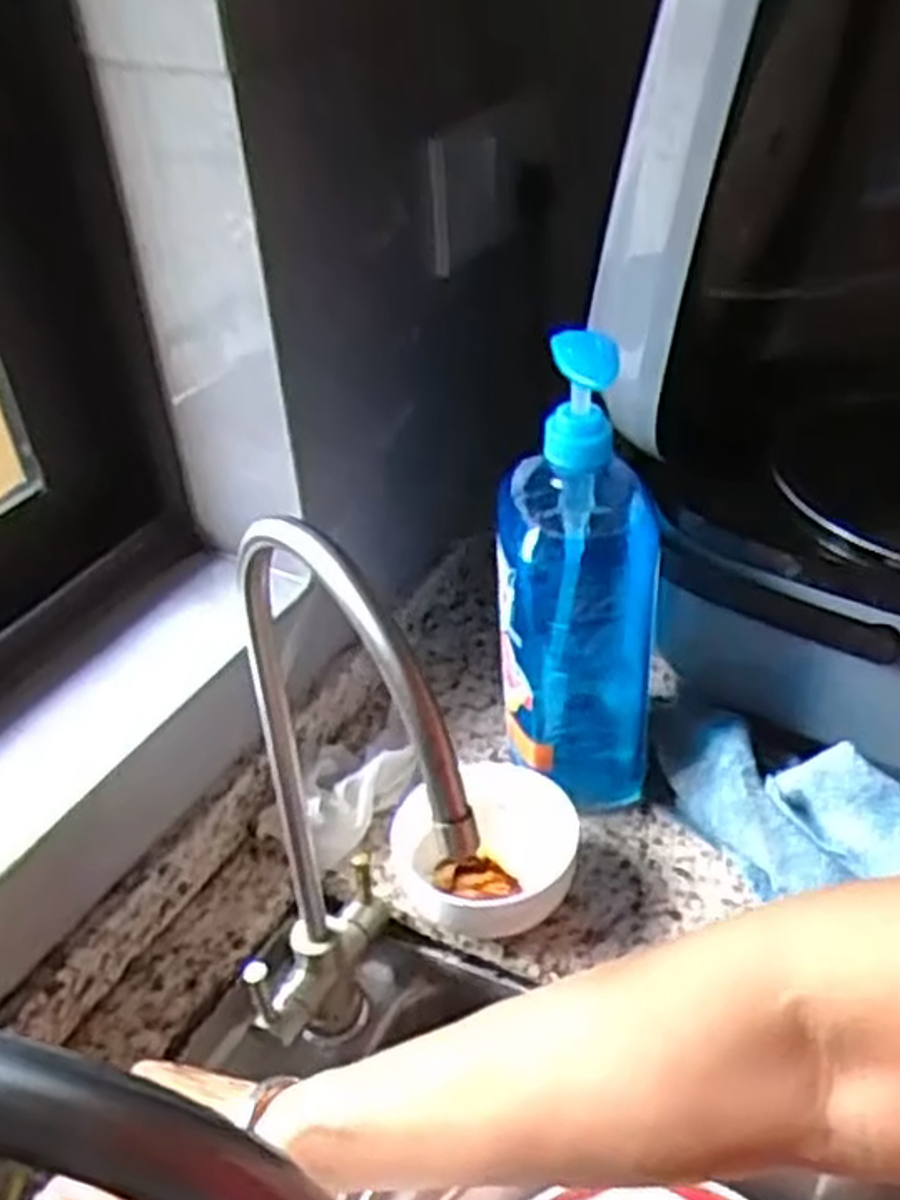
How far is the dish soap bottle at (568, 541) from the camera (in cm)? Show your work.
Opposite edges: (583, 328), (583, 811)
True size ≈ 27.4 cm
Size in the image = 811 - 328 = 483 px
Focal length ≈ 1100 px
Distance = focal length × true size / size in the image = 1100 × 27.4 / 483 = 62.4 cm
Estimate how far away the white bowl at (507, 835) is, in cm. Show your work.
Opposite edges: (389, 845), (579, 845)
True size ≈ 11.1 cm
Size in the image = 579 - 389 = 190 px
Distance = focal length × true size / size in the image = 1100 × 11.1 / 190 = 64.3 cm
